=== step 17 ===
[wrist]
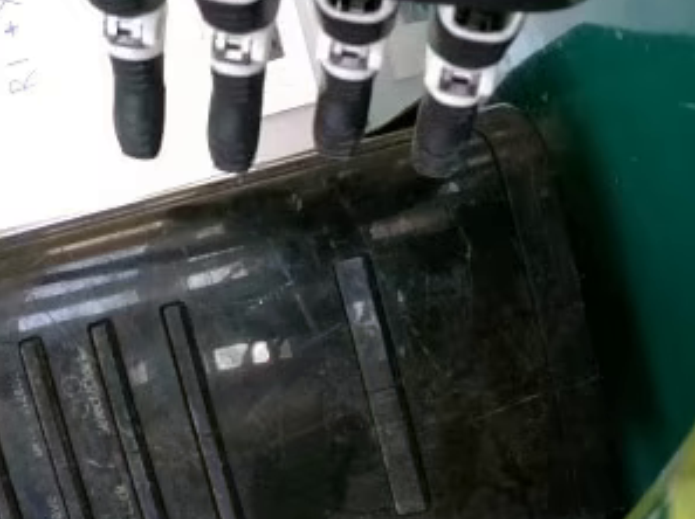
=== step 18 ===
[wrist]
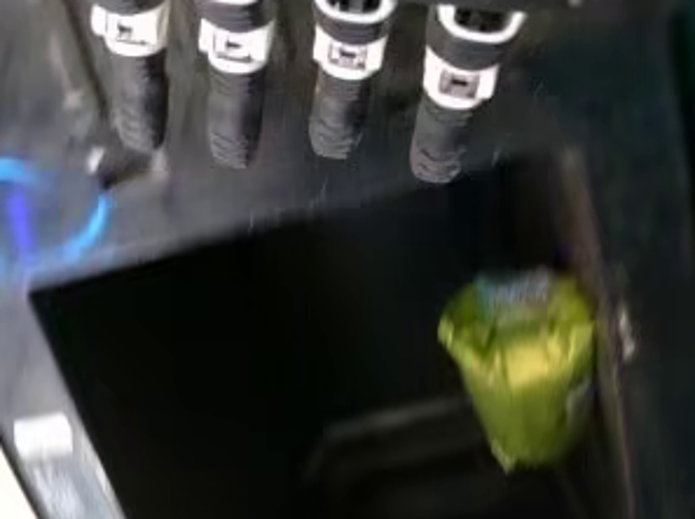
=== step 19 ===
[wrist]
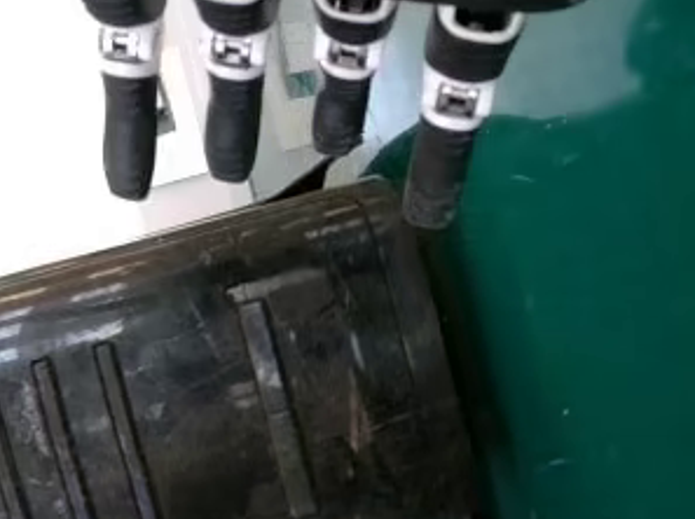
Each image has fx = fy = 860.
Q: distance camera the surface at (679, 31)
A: 0.136m
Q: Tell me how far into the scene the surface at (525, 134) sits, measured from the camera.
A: 0.198m
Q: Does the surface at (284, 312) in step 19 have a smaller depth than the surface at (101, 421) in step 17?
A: no
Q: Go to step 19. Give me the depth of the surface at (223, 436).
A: 0.244m
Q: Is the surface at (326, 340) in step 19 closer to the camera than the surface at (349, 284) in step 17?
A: no
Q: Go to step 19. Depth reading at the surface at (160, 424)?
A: 0.240m
